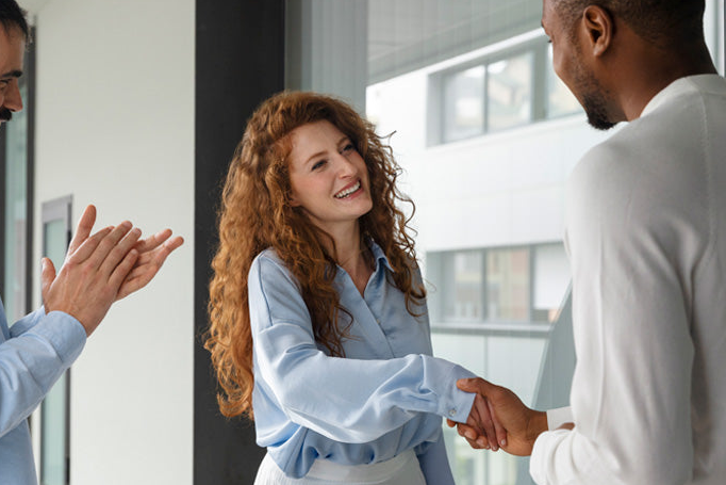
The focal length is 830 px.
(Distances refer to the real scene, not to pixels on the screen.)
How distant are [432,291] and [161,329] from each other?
1.39 m

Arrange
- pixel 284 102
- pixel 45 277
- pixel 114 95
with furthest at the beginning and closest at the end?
1. pixel 114 95
2. pixel 284 102
3. pixel 45 277

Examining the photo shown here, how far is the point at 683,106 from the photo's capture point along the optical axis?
102 centimetres

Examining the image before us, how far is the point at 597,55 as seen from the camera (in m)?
1.11

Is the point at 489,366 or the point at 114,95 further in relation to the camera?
the point at 114,95

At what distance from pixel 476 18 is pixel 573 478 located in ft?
5.75

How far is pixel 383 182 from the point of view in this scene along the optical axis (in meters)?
2.11

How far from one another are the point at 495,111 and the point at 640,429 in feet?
5.04

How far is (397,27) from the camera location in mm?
2812

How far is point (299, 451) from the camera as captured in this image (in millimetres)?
1737

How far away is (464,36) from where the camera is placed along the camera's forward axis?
2.50m

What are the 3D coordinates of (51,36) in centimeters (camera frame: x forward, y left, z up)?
(499, 187, 123)

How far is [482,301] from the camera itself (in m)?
2.37

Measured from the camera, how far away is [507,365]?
227 cm

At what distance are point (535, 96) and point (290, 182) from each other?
0.72 metres

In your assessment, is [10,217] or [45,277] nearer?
[45,277]

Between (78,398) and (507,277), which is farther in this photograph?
(78,398)

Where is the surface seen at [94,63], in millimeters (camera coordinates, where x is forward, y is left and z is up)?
(4313, 1394, 927)

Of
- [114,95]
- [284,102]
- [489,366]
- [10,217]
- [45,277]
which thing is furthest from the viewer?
[10,217]

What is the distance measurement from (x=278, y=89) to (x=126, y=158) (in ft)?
3.27

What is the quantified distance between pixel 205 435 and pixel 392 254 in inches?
57.2

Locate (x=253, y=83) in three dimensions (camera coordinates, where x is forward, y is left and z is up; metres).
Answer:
(3.21, 0.42, 0.61)

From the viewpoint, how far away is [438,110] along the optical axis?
102 inches
